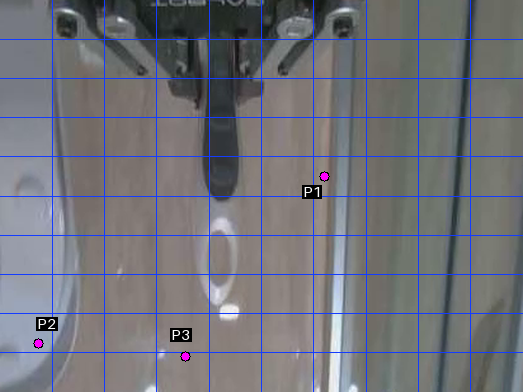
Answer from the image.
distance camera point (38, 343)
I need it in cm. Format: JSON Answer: {"estimate_cm": 56.7}
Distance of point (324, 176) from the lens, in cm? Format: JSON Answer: {"estimate_cm": 90.0}
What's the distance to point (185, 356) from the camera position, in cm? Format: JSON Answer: {"estimate_cm": 92.2}
